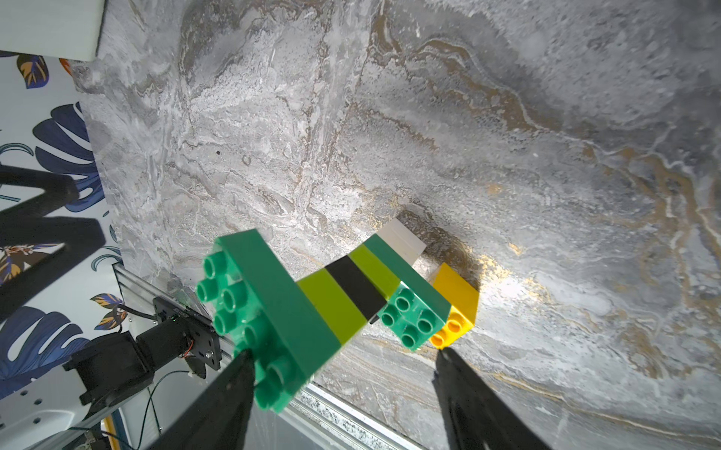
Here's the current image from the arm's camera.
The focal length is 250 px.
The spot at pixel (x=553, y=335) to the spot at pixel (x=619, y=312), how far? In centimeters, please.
4 cm
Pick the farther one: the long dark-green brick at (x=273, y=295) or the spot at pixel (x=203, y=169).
the spot at pixel (x=203, y=169)
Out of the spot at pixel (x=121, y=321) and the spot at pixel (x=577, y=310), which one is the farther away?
the spot at pixel (x=121, y=321)
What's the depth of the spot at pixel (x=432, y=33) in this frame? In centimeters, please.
16 cm
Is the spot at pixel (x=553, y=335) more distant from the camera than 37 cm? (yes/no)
no
